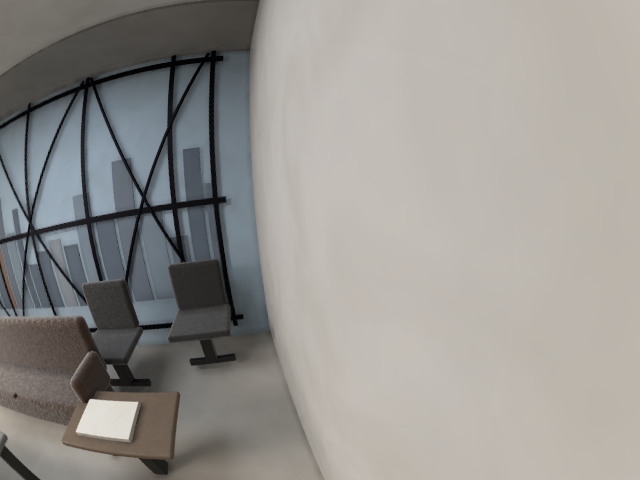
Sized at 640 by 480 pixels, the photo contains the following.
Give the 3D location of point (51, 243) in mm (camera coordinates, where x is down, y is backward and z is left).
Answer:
(37, -1532, 2875)

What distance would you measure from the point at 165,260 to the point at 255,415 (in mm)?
1599

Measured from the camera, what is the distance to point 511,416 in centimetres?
10.8

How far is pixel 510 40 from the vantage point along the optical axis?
8.2 cm

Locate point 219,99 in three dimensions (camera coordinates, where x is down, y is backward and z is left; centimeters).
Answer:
(-130.5, -192.2, 93.3)

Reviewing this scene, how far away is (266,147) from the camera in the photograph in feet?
3.587

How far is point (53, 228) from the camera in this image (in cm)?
150.4

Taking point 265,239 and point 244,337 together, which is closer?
point 265,239

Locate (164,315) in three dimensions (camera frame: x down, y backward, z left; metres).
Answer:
(0.789, -2.162, 1.625)

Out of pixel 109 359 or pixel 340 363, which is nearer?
pixel 340 363

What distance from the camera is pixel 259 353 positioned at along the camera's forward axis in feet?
7.173

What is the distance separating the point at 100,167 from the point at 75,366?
5.806ft

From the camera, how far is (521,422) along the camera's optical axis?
0.098 meters

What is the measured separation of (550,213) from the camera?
9.3 cm

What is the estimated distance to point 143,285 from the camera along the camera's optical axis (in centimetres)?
201.9

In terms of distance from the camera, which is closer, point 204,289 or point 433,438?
point 433,438

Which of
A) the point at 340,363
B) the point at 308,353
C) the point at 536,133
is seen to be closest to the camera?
the point at 536,133

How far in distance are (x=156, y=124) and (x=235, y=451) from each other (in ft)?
8.835

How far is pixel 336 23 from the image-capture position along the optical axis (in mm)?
276

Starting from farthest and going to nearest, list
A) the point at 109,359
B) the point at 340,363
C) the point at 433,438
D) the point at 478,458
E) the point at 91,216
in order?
1. the point at 91,216
2. the point at 109,359
3. the point at 340,363
4. the point at 433,438
5. the point at 478,458

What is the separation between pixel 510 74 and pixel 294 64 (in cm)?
56.4

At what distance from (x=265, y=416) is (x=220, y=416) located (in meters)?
0.344

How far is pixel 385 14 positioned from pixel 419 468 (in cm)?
53.4
